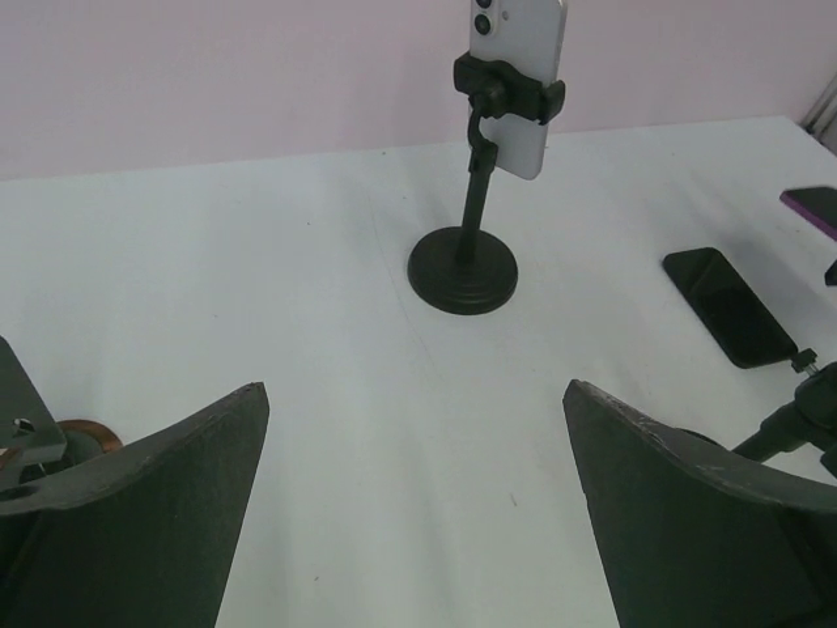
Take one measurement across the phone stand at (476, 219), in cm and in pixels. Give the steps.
Real size ≈ 22.0 cm
Opposite edges: (455, 312), (513, 67)
Apparent size = √((513 − 455)² + (312 − 67)²) = 252 px
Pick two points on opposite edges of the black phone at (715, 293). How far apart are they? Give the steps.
Real size ≈ 14.8 cm
Opposite edges: (681, 251), (772, 363)
Apparent size = √((772 − 681)² + (363 − 251)²) = 144 px
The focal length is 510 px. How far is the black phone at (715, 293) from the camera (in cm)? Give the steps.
Distance from the camera = focal length × real size / apparent size = 510 × 14.8 / 144 = 52.4 cm
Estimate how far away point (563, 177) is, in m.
0.642
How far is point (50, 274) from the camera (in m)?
0.489
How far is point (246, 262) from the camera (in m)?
0.517
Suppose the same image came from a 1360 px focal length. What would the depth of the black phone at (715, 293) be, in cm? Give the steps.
Distance from the camera = focal length × real size / apparent size = 1360 × 14.8 / 144 = 139.8 cm
